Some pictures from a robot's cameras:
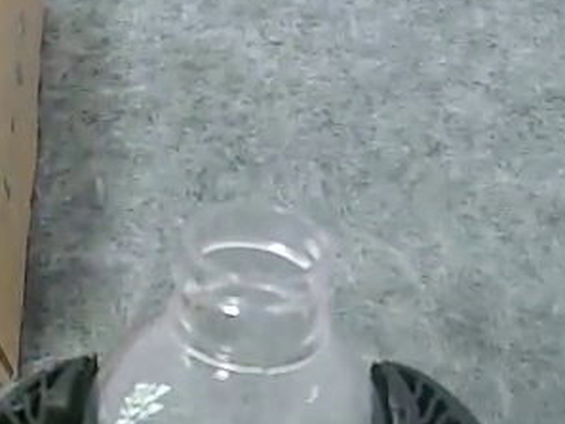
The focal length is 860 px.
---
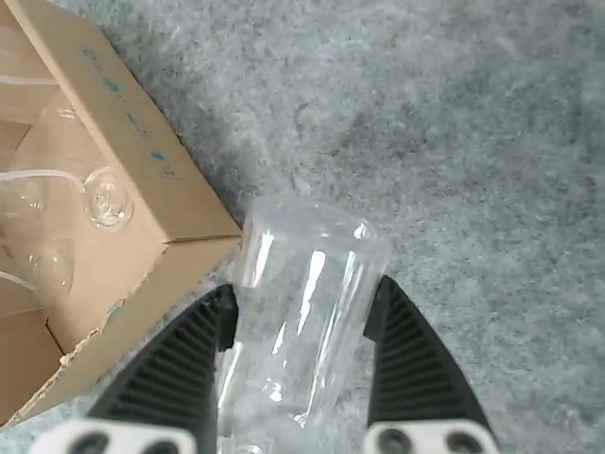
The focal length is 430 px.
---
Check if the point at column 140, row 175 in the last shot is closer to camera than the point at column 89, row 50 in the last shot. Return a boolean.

True

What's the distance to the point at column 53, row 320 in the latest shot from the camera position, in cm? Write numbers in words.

Twenty-seven centimetres.

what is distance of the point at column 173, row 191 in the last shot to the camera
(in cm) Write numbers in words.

Nineteen centimetres.

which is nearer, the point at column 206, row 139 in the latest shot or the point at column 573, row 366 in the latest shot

The point at column 573, row 366 in the latest shot.

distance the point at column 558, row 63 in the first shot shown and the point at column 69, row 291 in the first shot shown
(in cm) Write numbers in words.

Nineteen centimetres.

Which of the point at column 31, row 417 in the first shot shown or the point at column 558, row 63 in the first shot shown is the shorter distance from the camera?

The point at column 31, row 417 in the first shot shown.

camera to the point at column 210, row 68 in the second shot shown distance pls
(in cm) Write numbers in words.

Twenty-two centimetres.

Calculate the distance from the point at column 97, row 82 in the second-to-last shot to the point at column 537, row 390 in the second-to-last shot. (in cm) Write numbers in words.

Eighteen centimetres.

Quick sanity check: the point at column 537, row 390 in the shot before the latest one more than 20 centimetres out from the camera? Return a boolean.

True

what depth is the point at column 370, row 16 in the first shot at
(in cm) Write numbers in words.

Thirty-three centimetres.

